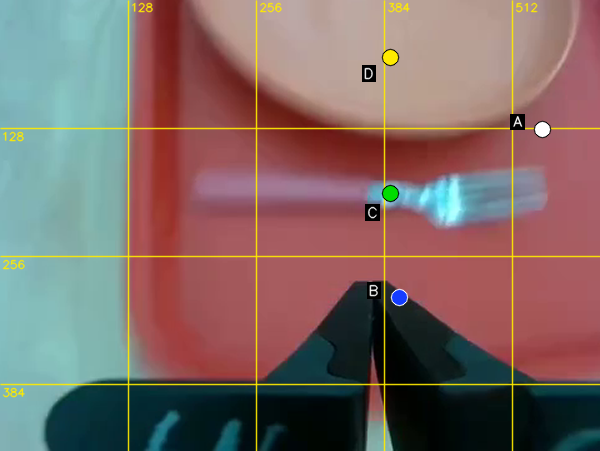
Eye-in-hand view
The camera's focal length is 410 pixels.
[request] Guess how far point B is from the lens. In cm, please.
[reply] Its depth is about 9.1 cm.
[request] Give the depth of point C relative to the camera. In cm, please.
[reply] 23.2 cm from the camera.
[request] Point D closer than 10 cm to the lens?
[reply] no
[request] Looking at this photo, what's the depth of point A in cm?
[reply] I'd say 25.7 cm.
